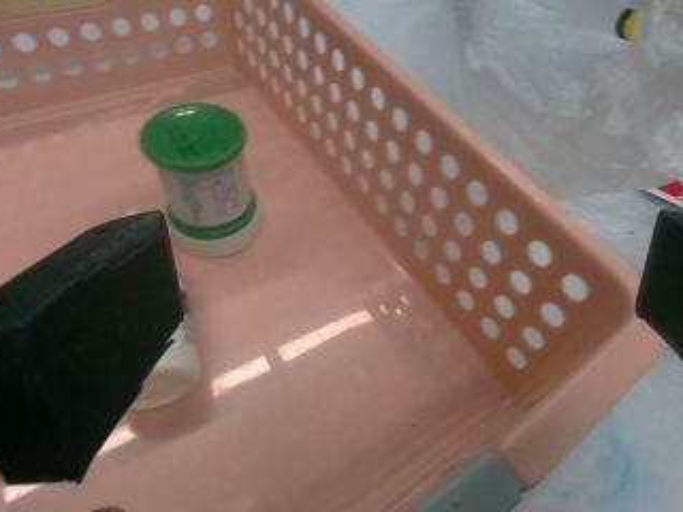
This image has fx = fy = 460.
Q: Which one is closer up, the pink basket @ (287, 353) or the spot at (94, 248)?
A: the spot at (94, 248)
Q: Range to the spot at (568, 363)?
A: approximately 0.142 meters
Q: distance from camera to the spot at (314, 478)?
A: approximately 0.163 meters
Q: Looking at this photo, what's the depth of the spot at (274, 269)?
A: approximately 0.214 meters
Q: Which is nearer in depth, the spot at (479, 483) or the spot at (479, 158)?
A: the spot at (479, 483)
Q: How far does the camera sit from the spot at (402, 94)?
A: approximately 0.170 meters
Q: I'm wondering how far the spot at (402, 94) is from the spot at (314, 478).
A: approximately 0.142 meters
